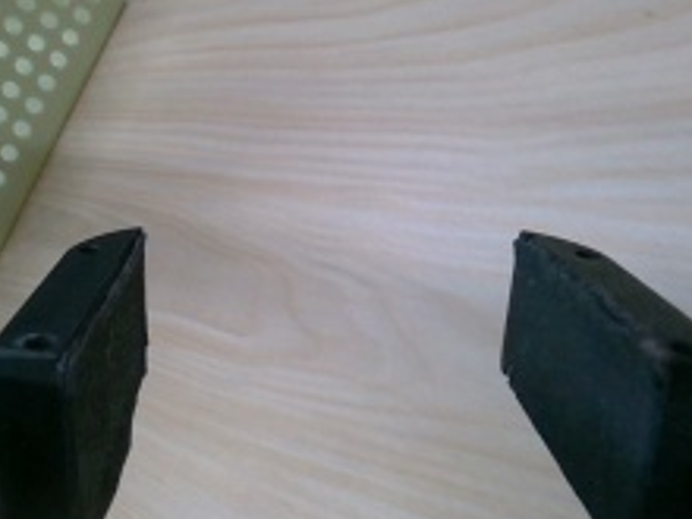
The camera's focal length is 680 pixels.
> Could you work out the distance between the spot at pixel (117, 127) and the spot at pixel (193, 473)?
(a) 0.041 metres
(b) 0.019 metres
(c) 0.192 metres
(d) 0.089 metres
(c)
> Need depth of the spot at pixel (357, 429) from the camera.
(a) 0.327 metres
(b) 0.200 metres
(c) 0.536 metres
(b)
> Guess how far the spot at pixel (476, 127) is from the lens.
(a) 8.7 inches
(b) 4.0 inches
(a)
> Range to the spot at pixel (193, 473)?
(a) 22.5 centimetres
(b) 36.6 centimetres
(a)
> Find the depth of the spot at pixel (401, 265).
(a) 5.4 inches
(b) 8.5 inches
(b)
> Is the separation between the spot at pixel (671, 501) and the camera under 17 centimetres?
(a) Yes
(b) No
(a)
